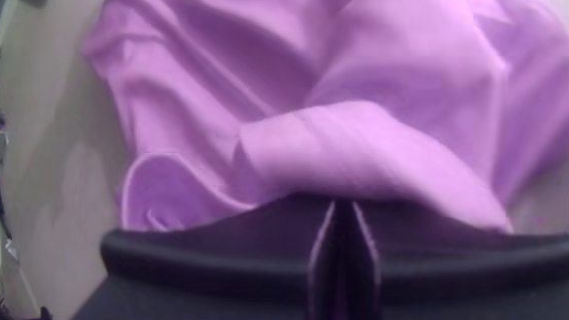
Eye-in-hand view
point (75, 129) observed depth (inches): 11.5
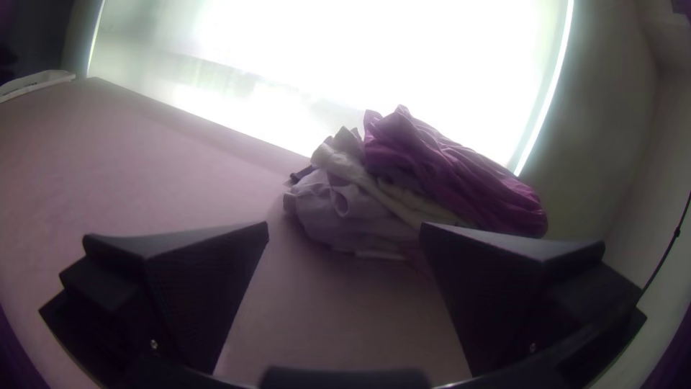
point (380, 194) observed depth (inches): 11.5
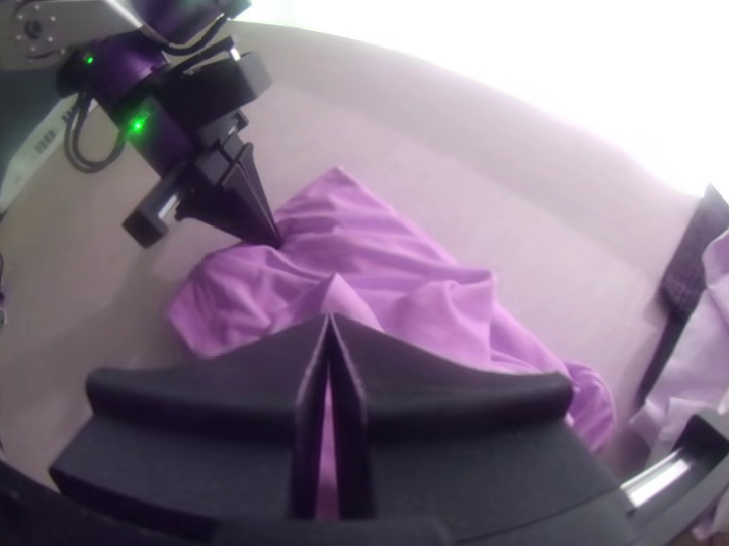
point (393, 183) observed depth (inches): 11.1
